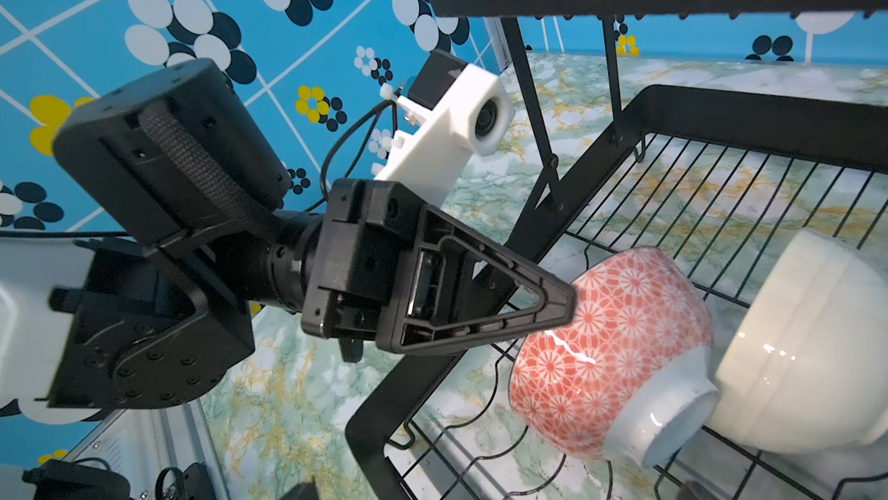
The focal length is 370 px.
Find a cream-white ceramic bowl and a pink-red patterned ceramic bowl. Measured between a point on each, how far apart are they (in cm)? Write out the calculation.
Cream-white ceramic bowl: pixel (819, 374), depth ≈ 16.2 cm
Pink-red patterned ceramic bowl: pixel (610, 386), depth ≈ 16.6 cm
Difference across the image ≈ 9.1 cm
Depth difference = 16.6 − 16.2 = 0.4 cm
Straight-line distance = √(difference across the image² + depth difference²) = √(9.1² + 0.4²) = 9.1 cm
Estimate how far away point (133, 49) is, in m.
0.39
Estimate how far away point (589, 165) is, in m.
0.35
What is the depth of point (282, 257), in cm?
19.8
